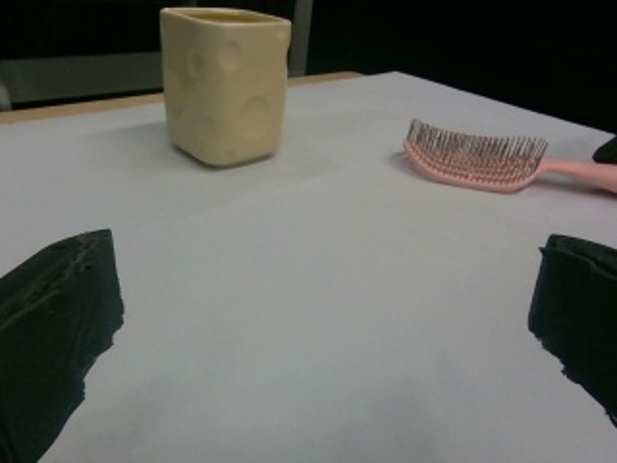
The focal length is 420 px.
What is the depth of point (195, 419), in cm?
16.0
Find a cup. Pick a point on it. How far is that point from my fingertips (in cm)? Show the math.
Where the fingertips would meet: pixel (320, 259), depth ≈ 11.4 cm
Cup: pixel (224, 43), depth ≈ 28.8 cm
Ahead = object depth − fingertip depth = 28.8 − 11.4 = 17.4 cm
Right of the fingertips ≈ -5.2 cm
Down from the fingertips ≈ -13.8 cm
Straight-line distance = √(ahead² + right² + down²) = √(17.4² + (-5.2)² + (-13.8)²) = 22.8 cm
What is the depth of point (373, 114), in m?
0.510
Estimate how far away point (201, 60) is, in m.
0.296
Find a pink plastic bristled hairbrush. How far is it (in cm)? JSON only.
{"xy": [471, 161], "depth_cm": 36.0}
